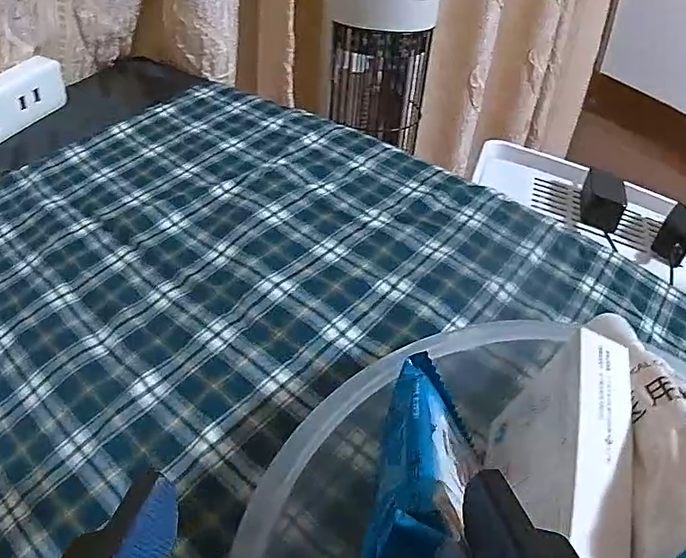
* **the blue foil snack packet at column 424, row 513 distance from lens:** 0.116m
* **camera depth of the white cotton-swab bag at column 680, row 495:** 0.110m
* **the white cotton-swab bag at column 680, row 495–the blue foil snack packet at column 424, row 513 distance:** 0.065m
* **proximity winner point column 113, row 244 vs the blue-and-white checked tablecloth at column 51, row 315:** the blue-and-white checked tablecloth at column 51, row 315
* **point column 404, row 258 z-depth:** 0.279m
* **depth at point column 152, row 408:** 0.206m
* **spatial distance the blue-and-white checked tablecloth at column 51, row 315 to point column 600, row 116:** 2.560m
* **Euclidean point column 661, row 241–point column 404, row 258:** 0.370m
